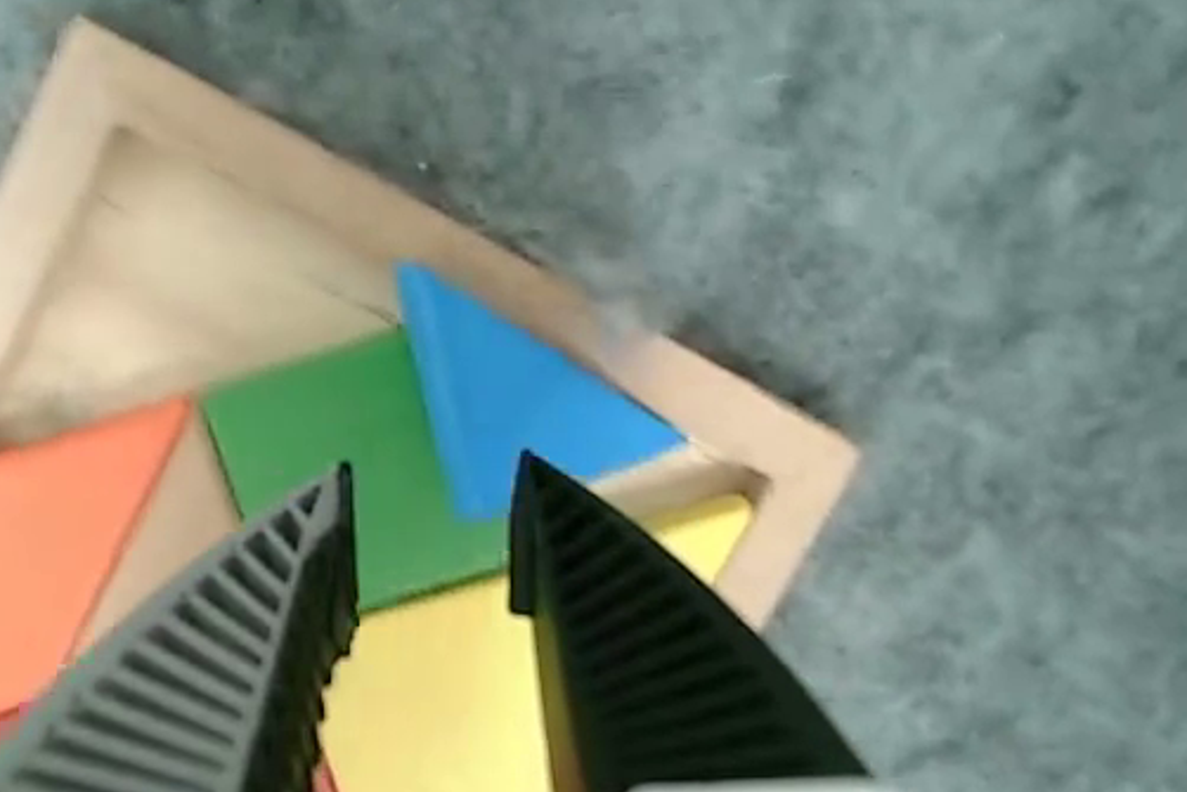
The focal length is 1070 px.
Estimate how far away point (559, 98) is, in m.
0.147
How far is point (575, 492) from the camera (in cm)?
11.7
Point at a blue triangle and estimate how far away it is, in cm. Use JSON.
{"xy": [502, 396], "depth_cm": 14.4}
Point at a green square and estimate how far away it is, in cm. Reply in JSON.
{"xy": [296, 419], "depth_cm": 14.5}
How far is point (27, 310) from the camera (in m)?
0.144
